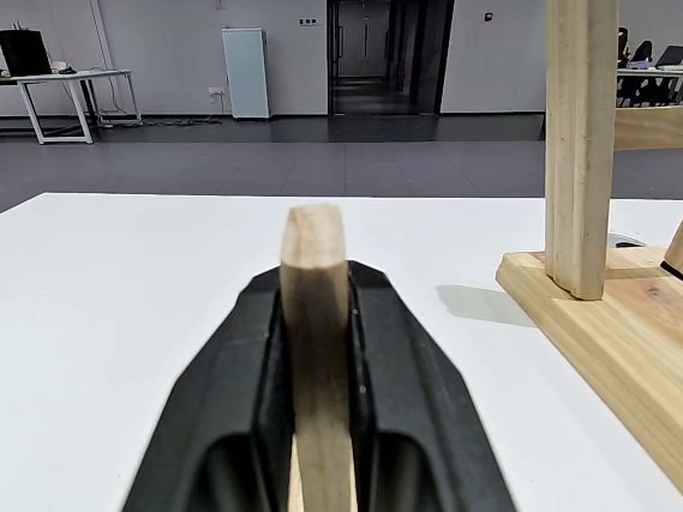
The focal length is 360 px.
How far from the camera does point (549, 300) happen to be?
0.794 ft

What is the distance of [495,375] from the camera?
20.8 cm

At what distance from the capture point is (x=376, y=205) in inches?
17.52

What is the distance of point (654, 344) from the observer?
20.6cm

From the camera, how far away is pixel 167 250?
345 mm

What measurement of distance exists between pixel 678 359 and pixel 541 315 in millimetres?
70

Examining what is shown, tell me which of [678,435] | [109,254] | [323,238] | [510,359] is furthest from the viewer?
[109,254]

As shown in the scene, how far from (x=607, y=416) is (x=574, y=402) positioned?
15 mm

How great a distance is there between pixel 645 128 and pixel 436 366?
23.2 cm

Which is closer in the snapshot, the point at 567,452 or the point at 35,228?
the point at 567,452

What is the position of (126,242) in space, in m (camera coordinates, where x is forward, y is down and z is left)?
(0.358, -0.013, 0.211)

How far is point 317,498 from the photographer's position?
0.091 metres

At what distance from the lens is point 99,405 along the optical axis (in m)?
0.192

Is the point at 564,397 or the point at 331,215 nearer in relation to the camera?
the point at 331,215

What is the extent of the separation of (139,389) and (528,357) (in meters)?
0.227

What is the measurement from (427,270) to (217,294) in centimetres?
17.5

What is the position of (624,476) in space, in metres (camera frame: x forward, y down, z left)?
(0.157, 0.097, -0.125)

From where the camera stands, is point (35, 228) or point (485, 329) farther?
point (35, 228)

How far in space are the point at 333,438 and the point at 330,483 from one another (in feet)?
0.056

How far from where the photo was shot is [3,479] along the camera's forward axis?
0.157m

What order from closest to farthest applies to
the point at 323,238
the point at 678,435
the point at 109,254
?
the point at 323,238
the point at 678,435
the point at 109,254

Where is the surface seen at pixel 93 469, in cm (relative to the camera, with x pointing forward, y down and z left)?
(16.2, 9.7, 11.2)

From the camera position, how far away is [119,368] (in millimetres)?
215
